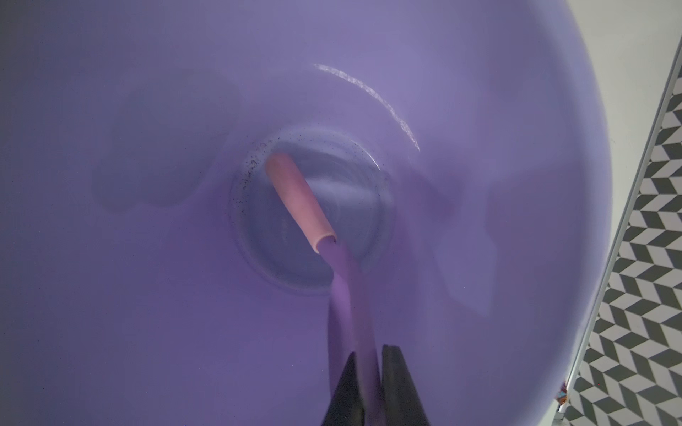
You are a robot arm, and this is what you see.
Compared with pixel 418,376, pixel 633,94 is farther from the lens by 185 mm.
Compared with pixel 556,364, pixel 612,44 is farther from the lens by 204 mm.
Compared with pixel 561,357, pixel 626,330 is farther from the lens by 275 mm.
